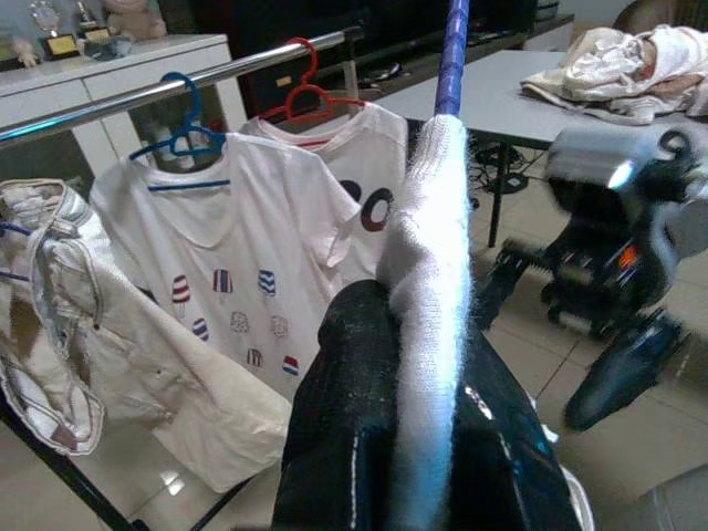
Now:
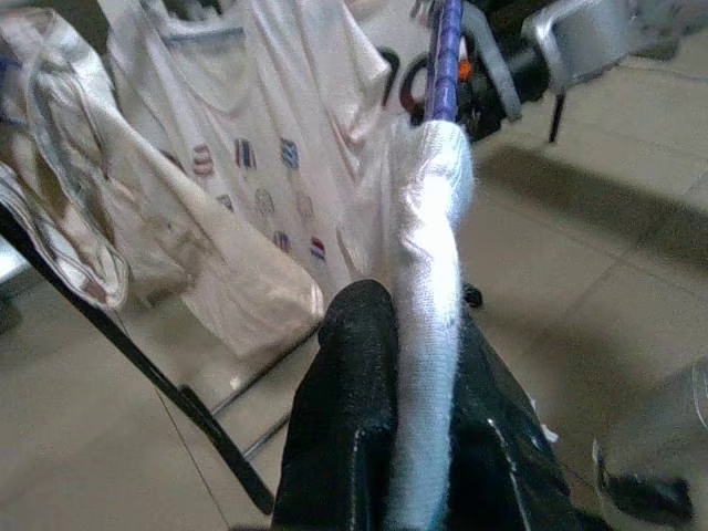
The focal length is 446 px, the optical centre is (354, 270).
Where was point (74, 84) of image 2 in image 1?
[81, 249]
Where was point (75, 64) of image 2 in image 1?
[80, 229]
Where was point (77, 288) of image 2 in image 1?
[48, 438]
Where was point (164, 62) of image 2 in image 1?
[147, 206]
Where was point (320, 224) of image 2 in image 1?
[294, 343]
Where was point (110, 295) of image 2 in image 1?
[81, 441]
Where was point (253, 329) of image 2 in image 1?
[236, 464]
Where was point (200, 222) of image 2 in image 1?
[193, 367]
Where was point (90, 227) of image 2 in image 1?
[68, 371]
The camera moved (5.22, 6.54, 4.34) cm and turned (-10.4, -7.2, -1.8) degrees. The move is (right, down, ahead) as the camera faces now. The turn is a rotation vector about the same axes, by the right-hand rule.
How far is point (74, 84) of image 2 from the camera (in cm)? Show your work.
Same point in image 1: (81, 249)
Lens distortion: small
Corrected for the turn = (81, 249) rotated by (10.4, 7.2, 1.8) degrees = (149, 163)
Shift in y = 163 - 84 = 79 px
Pixels from centre = 163 - 270 = -107 px
Depth = (focal length × move down - pixels from centre × move ahead) / shift = (446 × 6.54 - (-107) × 4.34) / 79 = (2916.84 - (-464.38)) / 79 = 3381.22 / 79 = 42.8 cm
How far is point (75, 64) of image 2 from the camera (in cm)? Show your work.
Same point in image 1: (80, 229)
Lens distortion: small
Corrected for the turn = (80, 229) rotated by (10.4, 7.2, 1.8) degrees = (147, 143)
Shift in y = 143 - 64 = 79 px
Pixels from centre = 143 - 270 = -127 px
Depth = (focal length × move down - pixels from centre × move ahead) / shift = (446 × 6.54 - (-127) × 4.34) / 79 = (2916.84 - (-551.18)) / 79 = 3468.02 / 79 = 43.9 cm
